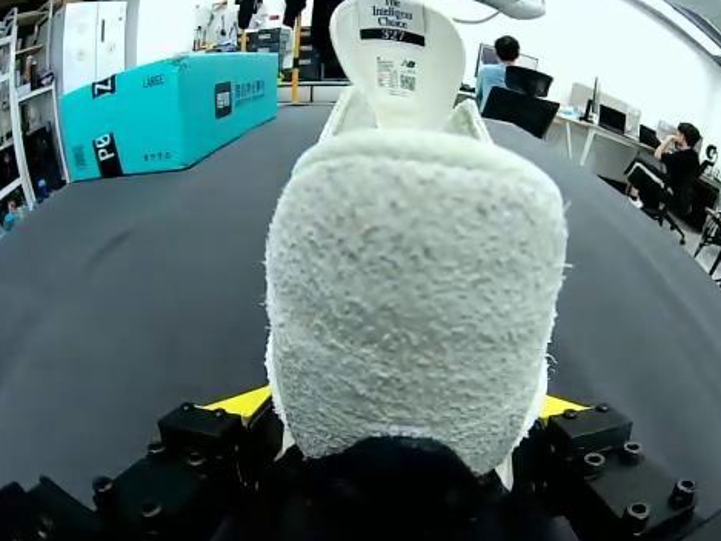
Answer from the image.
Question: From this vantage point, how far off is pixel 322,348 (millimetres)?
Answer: 59 millimetres.

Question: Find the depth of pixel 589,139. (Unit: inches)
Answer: 93.2 inches.

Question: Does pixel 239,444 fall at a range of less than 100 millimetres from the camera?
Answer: Yes.

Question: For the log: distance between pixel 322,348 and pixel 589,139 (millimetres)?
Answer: 3429 millimetres.

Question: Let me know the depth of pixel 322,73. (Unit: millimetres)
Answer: 2325 millimetres.

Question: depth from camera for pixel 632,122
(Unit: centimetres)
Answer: 236.2 centimetres.

